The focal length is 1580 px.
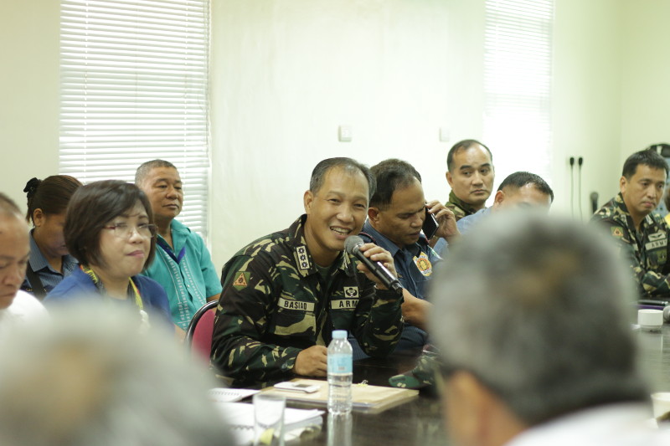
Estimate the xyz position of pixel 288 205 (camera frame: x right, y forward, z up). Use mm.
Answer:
(-323, 11016, 122)

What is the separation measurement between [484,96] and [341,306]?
8.68m

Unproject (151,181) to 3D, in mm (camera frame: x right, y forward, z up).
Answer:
(-942, 8117, 214)

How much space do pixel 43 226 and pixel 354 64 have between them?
5.19 meters

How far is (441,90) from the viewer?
13.2 metres

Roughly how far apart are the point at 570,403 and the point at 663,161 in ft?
29.3

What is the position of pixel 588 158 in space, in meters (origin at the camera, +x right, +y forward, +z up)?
(2.61, 16.31, 0.66)

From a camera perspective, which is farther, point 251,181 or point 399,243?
point 251,181

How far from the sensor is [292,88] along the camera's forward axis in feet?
36.1

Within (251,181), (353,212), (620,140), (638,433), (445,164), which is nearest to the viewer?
(638,433)

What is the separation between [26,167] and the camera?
8.36 meters

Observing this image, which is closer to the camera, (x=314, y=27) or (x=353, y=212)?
(x=353, y=212)

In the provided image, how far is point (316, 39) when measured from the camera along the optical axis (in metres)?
11.3

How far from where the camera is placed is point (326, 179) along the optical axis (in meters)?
5.81

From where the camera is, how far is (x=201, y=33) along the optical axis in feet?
32.9

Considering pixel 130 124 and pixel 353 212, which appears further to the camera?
pixel 130 124

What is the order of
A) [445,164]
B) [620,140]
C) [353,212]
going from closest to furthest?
[353,212], [445,164], [620,140]

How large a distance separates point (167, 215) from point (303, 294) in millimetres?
2734

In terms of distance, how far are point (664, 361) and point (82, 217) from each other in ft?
6.77

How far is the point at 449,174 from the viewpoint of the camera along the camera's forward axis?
10.4 meters

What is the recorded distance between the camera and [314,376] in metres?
4.71

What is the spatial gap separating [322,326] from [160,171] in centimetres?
285

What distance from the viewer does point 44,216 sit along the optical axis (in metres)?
6.95
